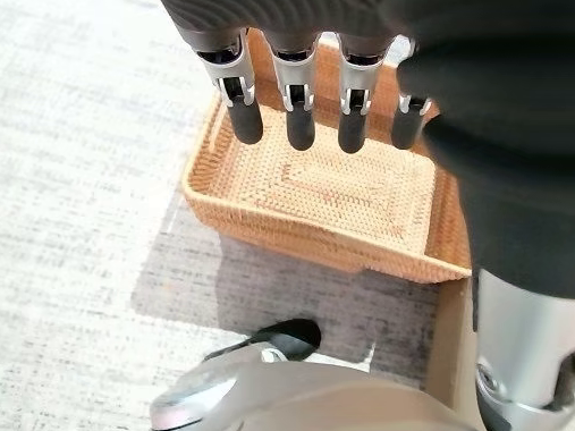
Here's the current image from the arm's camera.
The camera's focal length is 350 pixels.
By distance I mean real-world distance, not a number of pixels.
Can you measure point (522, 238) to point (138, 86)?
74.1 cm
Is point (78, 305) more remote from the camera than point (254, 224)? (Y/N)
Y
Which is further into the scene, point (138, 86) or point (189, 385)?
point (138, 86)
From the camera, how far is point (522, 238)?
5.8 cm
